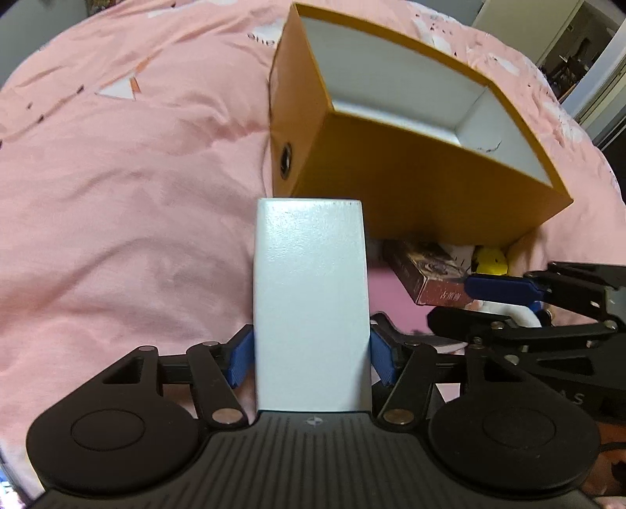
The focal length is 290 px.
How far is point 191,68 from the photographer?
0.240 m

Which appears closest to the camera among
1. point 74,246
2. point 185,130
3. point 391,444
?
point 391,444

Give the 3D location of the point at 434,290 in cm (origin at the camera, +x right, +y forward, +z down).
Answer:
(8.5, 21.1, 2.0)

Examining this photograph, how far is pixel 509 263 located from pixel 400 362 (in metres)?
0.285

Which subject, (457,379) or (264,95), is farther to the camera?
(264,95)

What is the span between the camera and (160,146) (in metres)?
0.189

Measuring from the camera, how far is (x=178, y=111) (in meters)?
0.213

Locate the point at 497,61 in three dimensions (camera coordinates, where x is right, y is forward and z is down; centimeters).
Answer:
(50.8, 58.2, -58.6)

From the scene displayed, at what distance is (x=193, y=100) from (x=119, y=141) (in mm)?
97

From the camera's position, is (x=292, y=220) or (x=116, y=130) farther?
(x=116, y=130)

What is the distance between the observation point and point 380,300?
8.71 inches

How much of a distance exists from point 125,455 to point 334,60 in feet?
1.310

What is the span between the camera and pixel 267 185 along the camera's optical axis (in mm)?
233

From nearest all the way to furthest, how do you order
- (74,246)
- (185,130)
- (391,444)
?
(391,444)
(74,246)
(185,130)

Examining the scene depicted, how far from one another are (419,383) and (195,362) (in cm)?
6.9

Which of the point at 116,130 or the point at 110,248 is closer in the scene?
the point at 110,248

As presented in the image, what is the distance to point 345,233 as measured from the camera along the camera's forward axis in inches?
5.34

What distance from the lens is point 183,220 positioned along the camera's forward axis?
171mm

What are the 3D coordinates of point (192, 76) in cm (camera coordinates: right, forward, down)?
(-13.5, 23.6, -19.3)

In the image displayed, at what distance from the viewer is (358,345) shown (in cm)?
12.4

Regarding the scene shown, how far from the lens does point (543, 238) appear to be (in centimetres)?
26.8

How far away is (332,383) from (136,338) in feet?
0.315
